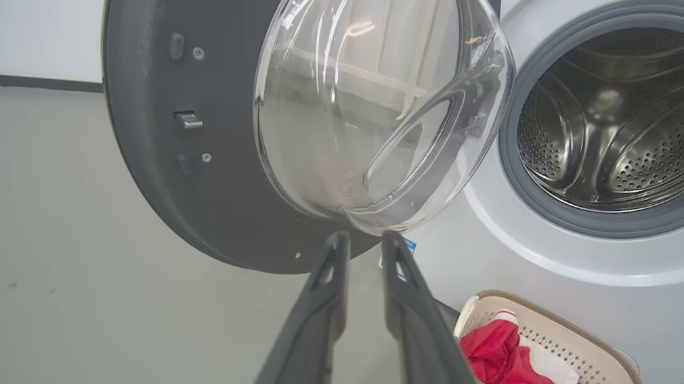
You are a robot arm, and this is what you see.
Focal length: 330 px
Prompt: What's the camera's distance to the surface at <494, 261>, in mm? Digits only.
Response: 607

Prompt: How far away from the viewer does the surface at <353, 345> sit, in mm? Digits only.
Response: 621

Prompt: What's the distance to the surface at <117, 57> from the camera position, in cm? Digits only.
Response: 21.4

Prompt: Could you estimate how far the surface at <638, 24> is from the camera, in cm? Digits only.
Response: 38.2

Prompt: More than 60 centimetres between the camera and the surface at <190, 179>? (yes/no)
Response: no

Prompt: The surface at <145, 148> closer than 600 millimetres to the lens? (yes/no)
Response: yes

